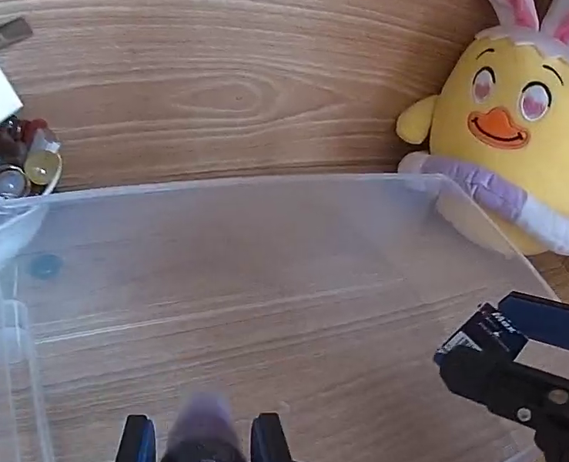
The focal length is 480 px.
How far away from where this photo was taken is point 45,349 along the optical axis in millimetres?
197

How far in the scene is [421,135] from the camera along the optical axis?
0.392 metres

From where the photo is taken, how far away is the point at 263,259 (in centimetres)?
25.3

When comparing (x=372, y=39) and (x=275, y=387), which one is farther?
(x=372, y=39)

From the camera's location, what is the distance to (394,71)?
37.7 centimetres

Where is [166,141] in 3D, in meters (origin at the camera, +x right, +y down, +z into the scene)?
(-0.080, -0.064, 0.318)

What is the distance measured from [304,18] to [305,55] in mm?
29

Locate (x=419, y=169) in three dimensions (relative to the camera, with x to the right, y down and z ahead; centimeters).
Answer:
(10.2, -4.8, 34.7)

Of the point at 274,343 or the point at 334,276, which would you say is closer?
the point at 274,343

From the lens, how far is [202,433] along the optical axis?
10.2 cm

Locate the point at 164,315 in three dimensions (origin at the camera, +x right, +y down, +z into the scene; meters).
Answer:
(-0.061, 0.043, 0.233)

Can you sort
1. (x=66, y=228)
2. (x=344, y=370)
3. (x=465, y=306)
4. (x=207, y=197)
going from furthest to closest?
(x=465, y=306), (x=344, y=370), (x=207, y=197), (x=66, y=228)

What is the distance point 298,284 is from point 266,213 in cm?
6.2

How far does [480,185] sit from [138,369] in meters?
0.241

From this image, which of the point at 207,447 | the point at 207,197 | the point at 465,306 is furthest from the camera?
the point at 465,306

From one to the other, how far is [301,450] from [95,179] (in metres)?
0.222

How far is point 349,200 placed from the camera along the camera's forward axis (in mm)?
252

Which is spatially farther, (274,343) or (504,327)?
(274,343)

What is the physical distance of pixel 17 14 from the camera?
21.7 centimetres

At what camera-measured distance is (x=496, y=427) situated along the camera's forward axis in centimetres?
23.4

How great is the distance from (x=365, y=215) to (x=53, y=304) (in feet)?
0.569

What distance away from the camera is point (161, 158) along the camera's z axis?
0.324 meters

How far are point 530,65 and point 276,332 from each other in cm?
26.1
